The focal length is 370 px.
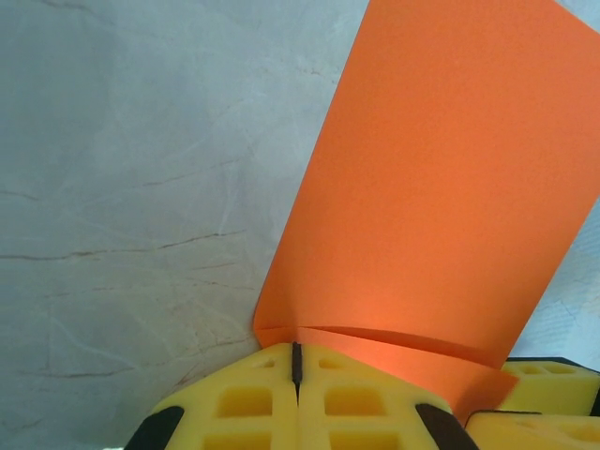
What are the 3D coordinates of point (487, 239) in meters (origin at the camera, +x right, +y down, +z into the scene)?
(0.060, 0.004, 0.114)

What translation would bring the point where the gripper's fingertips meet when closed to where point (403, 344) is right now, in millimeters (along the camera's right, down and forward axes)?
(32, 1, 18)

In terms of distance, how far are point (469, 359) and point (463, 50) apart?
101 mm

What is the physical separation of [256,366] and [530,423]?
0.090 meters

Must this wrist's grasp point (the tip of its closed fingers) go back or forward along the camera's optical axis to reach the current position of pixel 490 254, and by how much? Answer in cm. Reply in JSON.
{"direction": "forward", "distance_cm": 2.4}

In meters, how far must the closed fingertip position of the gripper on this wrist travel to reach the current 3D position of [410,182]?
0.054

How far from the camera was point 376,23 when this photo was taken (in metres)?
0.076

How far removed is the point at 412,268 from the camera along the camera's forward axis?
0.338 ft

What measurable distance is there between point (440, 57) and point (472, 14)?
14mm

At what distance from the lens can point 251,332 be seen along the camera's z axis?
0.276 ft

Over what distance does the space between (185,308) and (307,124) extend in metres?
0.044

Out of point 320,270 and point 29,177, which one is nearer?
point 29,177

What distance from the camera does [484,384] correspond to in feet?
0.433

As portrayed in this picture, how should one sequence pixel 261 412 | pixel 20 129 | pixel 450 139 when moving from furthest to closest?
1. pixel 450 139
2. pixel 261 412
3. pixel 20 129

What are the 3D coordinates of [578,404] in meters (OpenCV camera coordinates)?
(0.109, 0.068, 0.140)

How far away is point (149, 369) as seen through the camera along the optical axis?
0.235 ft

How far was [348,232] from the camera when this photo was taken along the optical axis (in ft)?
0.290

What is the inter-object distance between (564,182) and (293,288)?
0.337 ft

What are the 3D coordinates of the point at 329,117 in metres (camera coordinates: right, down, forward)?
(0.007, -0.023, 0.077)

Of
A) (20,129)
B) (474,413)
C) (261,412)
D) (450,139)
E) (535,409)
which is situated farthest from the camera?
(535,409)

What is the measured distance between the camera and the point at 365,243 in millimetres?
92

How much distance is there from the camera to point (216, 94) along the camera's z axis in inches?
2.43

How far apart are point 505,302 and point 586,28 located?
8.8cm

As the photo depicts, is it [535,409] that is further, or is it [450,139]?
[535,409]

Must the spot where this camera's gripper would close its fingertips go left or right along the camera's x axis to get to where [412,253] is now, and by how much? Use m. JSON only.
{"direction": "right", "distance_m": 0.032}

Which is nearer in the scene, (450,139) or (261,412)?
(261,412)

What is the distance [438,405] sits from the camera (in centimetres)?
6.2
